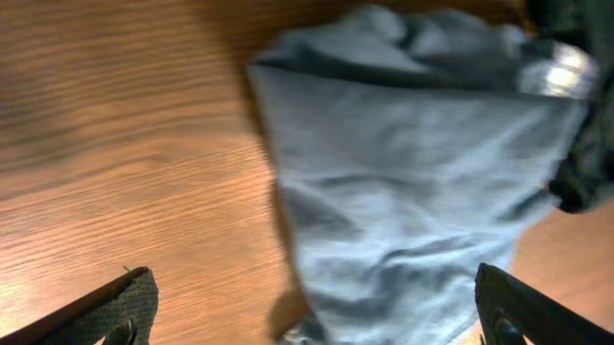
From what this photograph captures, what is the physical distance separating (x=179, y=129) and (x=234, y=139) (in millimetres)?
22

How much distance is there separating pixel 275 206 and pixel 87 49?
0.318 ft

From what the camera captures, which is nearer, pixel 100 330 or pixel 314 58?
pixel 100 330

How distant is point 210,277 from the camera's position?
0.16 metres

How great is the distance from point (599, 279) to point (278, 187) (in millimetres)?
351

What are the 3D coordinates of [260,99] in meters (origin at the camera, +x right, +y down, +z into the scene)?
(-0.018, -0.029, 0.127)

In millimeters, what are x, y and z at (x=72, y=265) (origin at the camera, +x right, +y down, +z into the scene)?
(-102, 42, 135)

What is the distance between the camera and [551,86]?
144 millimetres

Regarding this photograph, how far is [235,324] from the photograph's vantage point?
0.18 m

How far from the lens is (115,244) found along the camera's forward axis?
13.7 centimetres

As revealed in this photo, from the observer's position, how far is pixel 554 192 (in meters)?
0.19

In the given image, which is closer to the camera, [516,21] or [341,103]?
[341,103]

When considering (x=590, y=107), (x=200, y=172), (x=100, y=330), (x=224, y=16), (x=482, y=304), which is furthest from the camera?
(x=590, y=107)

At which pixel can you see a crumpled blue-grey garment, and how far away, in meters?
(413, 192), 0.142 meters

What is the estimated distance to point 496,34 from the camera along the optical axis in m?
0.13

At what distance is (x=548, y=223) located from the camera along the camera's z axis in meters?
0.23

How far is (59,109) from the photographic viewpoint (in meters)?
0.11

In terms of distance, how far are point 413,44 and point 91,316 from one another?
0.14 m
